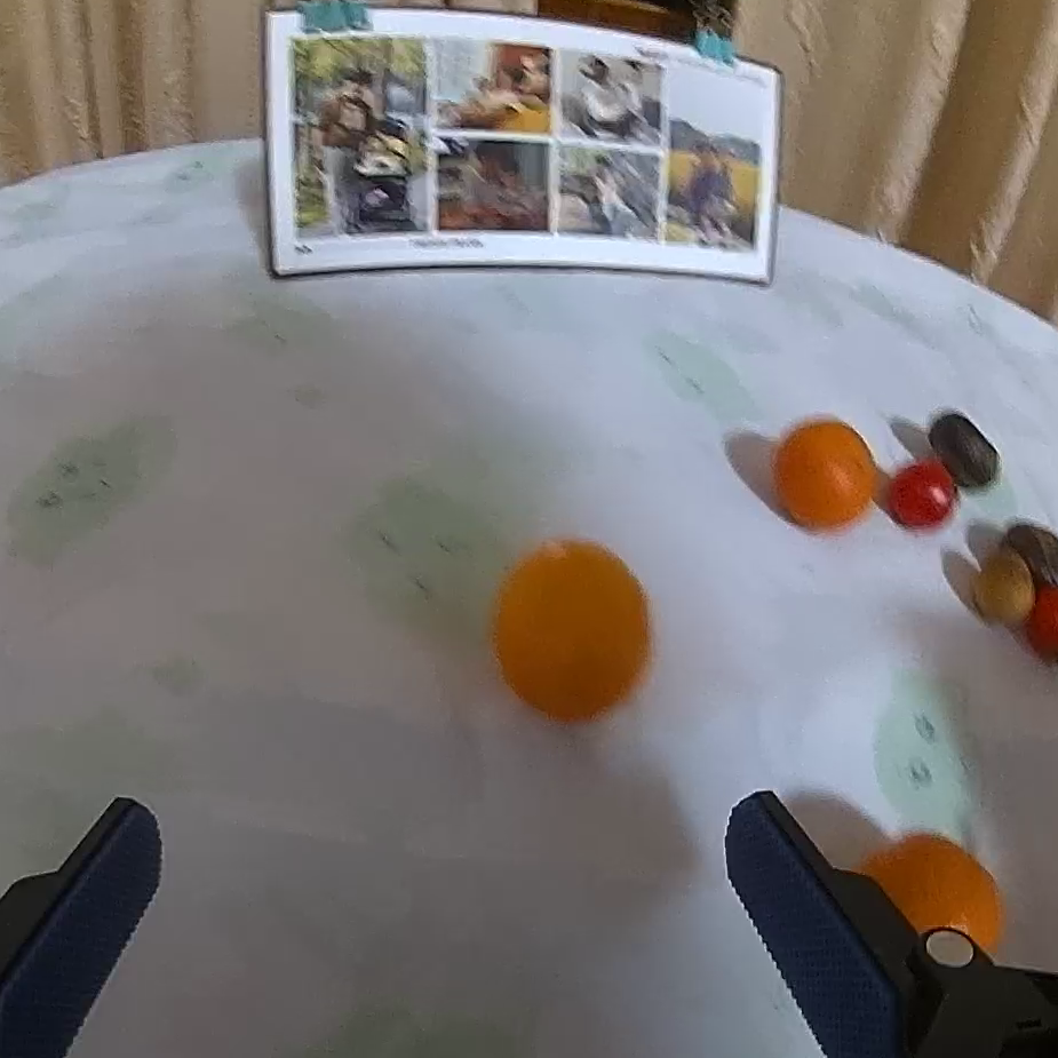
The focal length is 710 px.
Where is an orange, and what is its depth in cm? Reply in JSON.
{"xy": [571, 628], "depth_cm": 15.1}
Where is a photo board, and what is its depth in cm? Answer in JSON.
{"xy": [524, 148], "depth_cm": 30.4}
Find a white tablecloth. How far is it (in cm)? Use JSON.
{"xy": [333, 485], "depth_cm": 21.9}
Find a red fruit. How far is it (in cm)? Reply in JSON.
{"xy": [922, 494], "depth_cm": 21.7}
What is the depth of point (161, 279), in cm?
31.7
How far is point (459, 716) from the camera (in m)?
0.168
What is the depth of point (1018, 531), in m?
0.209
